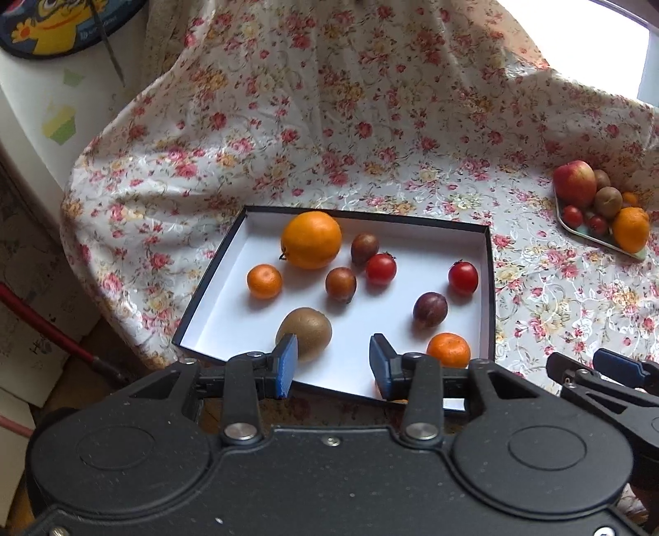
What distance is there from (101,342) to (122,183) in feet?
2.334

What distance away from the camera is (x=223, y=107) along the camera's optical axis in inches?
14.24

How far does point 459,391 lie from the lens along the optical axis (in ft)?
0.306

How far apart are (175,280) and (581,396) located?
0.431 meters

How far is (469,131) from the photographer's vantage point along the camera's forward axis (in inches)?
17.38

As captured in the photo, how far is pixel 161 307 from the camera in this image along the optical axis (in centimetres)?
37.2

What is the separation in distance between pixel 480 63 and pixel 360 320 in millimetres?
452

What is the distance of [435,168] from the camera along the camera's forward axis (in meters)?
0.464

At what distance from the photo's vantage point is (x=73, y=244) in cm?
29.4

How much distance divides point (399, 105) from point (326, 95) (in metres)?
0.115

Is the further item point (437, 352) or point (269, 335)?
point (269, 335)

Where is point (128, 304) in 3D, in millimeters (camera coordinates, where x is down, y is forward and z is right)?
(46, 328, -260)

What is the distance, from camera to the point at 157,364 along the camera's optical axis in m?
0.341

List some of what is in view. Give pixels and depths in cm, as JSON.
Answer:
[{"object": "orange", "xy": [311, 239], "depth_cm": 33.1}, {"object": "mandarin", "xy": [449, 350], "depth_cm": 26.0}, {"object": "tomato", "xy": [380, 268], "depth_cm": 33.1}, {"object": "plum", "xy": [430, 309], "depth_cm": 29.1}, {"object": "kiwi", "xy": [307, 332], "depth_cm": 28.6}, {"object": "box", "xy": [488, 289], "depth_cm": 29.2}]

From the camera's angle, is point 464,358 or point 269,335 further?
point 269,335

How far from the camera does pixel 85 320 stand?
0.749 meters

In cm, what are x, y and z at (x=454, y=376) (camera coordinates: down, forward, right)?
(3.6, 9.4, 4.1)

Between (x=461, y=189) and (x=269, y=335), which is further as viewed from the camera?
(x=461, y=189)
